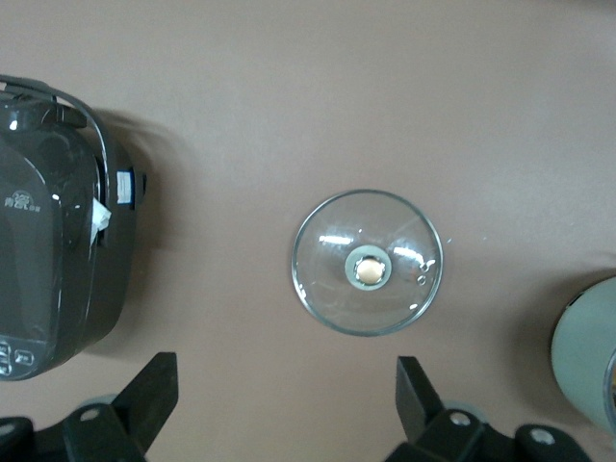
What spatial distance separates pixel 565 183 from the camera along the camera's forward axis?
1.879 feet

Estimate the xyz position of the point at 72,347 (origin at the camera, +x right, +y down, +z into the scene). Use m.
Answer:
(-0.320, 0.152, 0.496)

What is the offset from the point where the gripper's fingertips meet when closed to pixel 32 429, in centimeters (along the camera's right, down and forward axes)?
(-6.6, -0.9, -6.3)

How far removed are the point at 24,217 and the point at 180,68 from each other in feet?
1.047

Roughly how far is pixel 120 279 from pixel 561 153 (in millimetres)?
704

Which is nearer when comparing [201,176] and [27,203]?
[27,203]

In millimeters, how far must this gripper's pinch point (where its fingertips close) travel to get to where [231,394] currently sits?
547

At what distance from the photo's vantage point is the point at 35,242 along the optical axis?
16.96 inches

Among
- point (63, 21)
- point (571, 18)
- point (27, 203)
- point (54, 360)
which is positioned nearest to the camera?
point (27, 203)

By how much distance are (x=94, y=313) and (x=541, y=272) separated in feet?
2.213

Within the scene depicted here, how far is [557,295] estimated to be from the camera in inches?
23.32

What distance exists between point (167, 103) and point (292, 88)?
0.203 m

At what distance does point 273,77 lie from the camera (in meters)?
0.583

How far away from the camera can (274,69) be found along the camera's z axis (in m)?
0.582

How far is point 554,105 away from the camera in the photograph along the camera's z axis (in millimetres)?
560

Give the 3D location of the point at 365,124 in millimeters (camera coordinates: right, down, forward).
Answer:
(85, -173, 583)

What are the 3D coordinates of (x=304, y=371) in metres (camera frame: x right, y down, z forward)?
(-0.011, 0.232, 0.636)

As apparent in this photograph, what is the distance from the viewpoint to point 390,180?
590 millimetres

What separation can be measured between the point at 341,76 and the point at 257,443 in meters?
0.636

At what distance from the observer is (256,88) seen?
1.926 ft

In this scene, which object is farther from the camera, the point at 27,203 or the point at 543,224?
the point at 543,224

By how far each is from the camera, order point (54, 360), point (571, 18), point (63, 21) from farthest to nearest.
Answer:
point (63, 21) → point (571, 18) → point (54, 360)

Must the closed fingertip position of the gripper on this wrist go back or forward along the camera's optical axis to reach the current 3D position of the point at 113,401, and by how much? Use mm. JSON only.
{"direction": "back", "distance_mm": 50}

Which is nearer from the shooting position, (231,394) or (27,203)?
(27,203)

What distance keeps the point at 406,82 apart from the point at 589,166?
0.309 metres

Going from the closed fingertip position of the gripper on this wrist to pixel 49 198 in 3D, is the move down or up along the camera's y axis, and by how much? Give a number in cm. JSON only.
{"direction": "up", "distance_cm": 10.4}

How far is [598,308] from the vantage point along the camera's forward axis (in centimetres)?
52.0
